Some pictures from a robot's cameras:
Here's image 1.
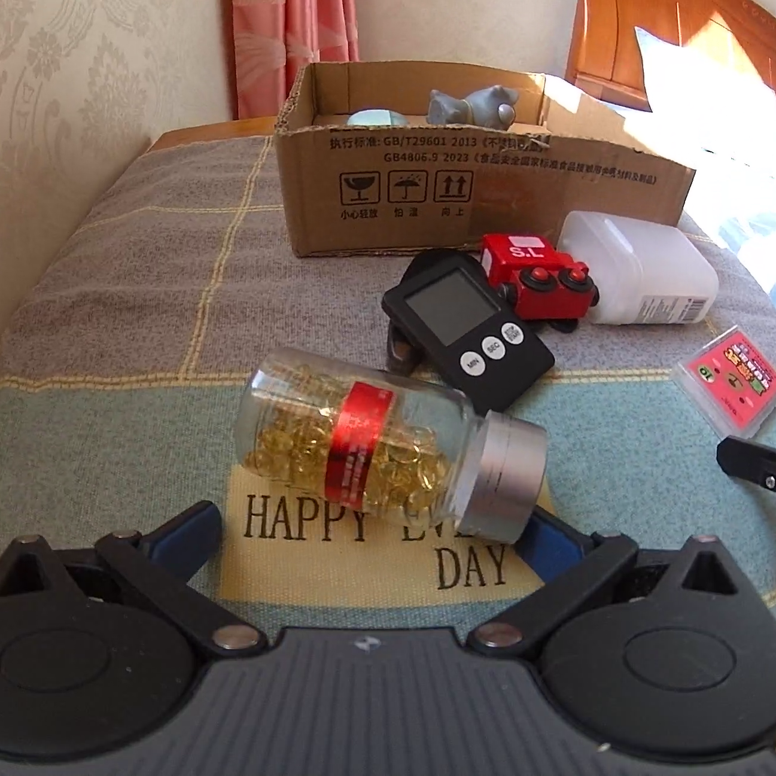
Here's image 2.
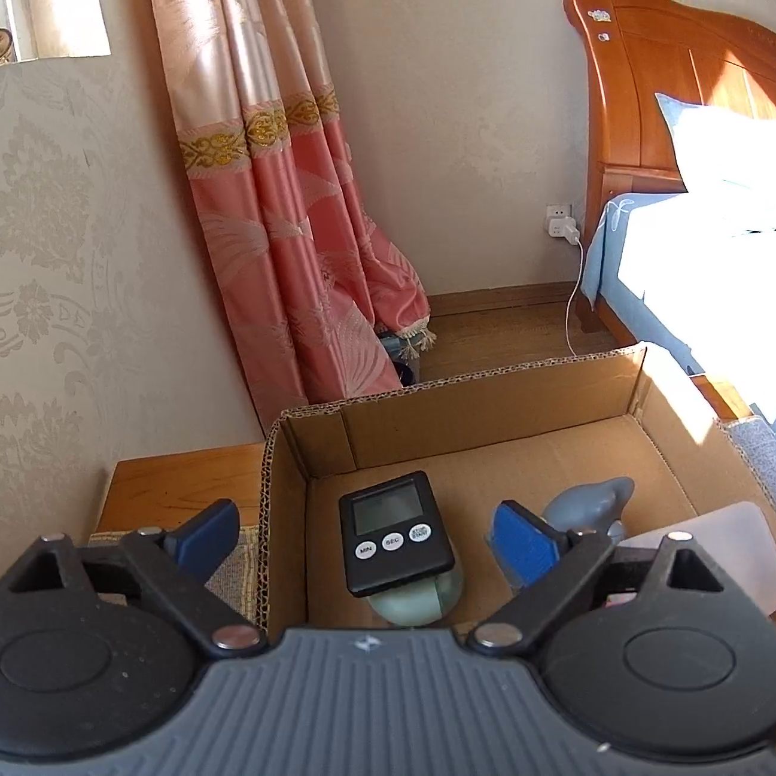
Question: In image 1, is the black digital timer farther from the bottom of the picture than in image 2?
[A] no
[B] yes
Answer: B

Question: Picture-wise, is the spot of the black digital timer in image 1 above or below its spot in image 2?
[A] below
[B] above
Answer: B

